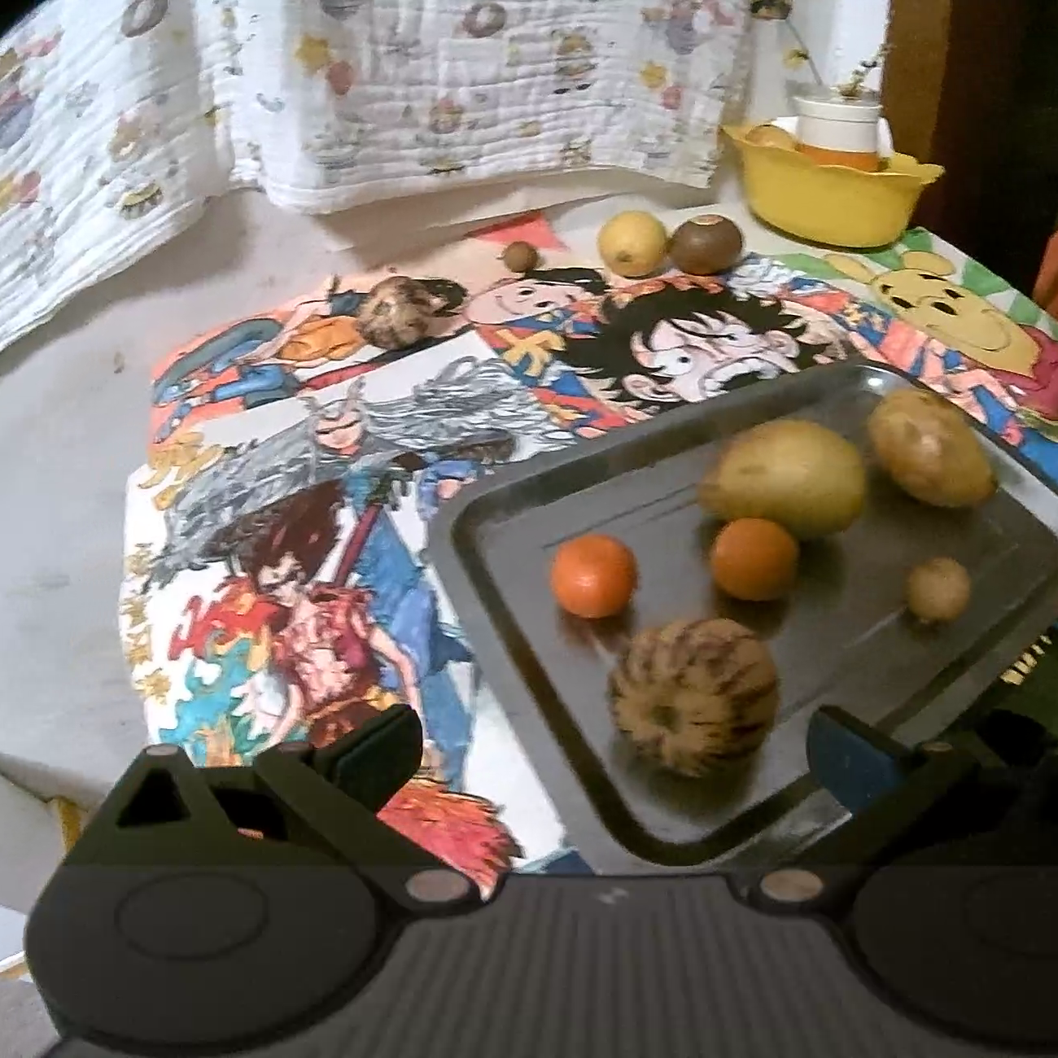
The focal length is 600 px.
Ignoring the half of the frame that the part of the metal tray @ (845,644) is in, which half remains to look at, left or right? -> left
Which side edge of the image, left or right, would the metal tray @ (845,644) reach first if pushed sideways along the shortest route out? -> right
